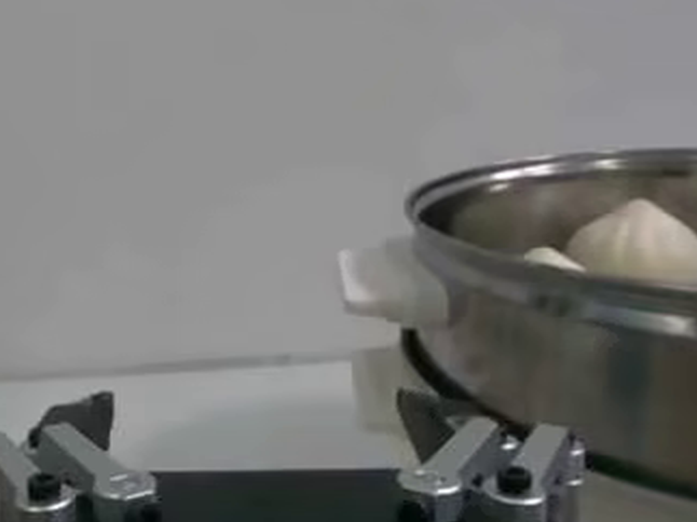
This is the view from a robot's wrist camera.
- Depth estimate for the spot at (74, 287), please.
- It's 67.1 cm away.
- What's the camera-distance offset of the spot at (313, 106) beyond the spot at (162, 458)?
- The spot at (313, 106) is farther by 10.5 cm.
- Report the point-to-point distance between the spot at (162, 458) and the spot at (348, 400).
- Somewhere around 17.5 cm.
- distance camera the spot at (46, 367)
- The depth is 69.0 cm.
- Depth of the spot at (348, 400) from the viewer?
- Looks like 64.3 cm.
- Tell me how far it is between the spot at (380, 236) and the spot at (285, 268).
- Approximately 9.6 cm.
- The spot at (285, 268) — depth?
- About 69.5 cm.
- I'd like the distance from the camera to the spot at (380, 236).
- The spot at (380, 236) sits about 69.8 cm away.
